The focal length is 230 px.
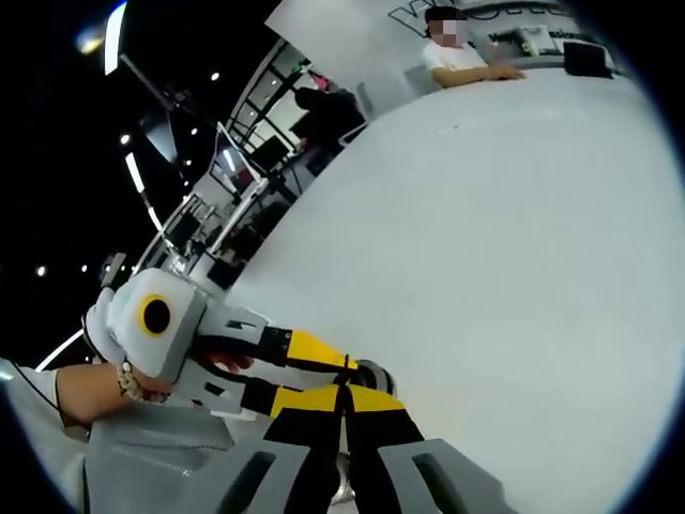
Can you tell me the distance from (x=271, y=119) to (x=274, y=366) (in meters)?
4.16

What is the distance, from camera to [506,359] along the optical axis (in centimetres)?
10.1

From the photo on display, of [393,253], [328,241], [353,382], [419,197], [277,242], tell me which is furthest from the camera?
[277,242]

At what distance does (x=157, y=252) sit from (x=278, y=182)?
16.480ft

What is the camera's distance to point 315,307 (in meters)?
0.25

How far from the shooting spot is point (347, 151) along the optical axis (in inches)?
28.31

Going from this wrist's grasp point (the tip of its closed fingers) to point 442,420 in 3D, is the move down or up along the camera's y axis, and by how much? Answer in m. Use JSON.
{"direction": "down", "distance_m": 0.024}

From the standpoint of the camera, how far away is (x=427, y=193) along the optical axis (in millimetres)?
255

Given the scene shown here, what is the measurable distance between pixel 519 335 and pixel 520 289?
3.3 cm

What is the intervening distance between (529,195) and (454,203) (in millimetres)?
84

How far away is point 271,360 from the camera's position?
0.15 meters

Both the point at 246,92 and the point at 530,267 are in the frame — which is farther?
the point at 246,92

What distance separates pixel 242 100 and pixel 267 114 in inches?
22.11

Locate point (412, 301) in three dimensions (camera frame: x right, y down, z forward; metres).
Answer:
(0.054, 0.023, 0.175)

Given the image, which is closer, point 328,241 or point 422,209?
point 422,209

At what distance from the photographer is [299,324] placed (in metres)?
0.25

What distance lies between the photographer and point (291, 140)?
132.45 inches

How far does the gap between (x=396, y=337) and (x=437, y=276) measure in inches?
2.32

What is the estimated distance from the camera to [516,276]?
125 millimetres

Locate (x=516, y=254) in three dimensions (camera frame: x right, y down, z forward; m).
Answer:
(0.128, -0.014, 0.134)

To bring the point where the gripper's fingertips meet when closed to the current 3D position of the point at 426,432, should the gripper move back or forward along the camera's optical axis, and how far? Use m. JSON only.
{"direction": "back", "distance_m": 0.022}

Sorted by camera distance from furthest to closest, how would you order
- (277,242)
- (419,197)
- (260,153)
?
(260,153) → (277,242) → (419,197)

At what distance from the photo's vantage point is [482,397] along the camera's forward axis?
9.7 centimetres

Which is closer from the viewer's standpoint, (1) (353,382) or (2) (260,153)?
(1) (353,382)

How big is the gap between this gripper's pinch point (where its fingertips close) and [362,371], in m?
0.01

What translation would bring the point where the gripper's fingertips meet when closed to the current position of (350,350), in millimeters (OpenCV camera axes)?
(0, 3, 56)

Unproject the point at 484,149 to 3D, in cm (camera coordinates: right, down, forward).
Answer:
(19.3, -17.2, 23.7)
